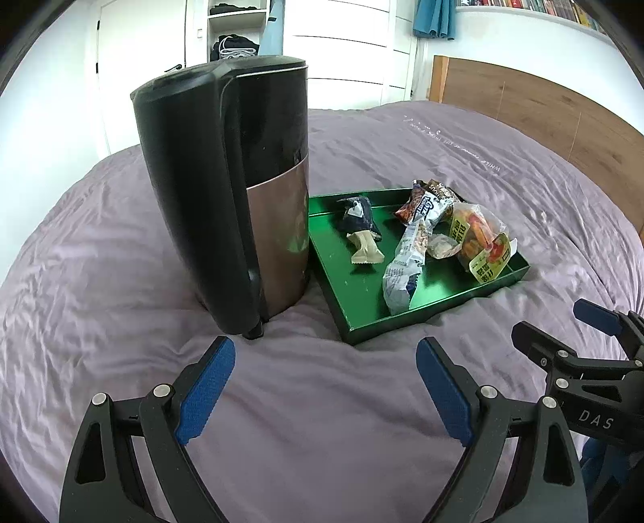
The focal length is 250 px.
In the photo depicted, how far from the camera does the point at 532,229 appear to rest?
374 millimetres

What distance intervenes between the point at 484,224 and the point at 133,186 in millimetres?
657

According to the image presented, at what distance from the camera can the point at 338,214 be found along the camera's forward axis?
36.0 cm

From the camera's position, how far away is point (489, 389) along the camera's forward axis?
0.217 feet

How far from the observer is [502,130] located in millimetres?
597

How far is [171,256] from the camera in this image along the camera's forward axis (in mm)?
264

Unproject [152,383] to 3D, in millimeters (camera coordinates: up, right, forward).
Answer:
(-95, -148, 159)

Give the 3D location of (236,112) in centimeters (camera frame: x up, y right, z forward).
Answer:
(8.0, -4.5, 10.1)

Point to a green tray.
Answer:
(364, 318)

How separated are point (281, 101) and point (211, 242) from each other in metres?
0.09

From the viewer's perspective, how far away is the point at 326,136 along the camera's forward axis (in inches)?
23.19

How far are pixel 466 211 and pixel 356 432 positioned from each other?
294mm

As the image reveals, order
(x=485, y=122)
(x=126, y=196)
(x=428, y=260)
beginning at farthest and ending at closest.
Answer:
(x=485, y=122), (x=126, y=196), (x=428, y=260)

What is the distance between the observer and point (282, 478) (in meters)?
0.12

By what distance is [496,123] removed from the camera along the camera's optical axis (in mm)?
637

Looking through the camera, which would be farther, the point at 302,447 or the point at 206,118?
the point at 302,447

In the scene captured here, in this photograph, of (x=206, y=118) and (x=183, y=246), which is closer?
(x=206, y=118)

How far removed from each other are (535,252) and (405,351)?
0.33 m
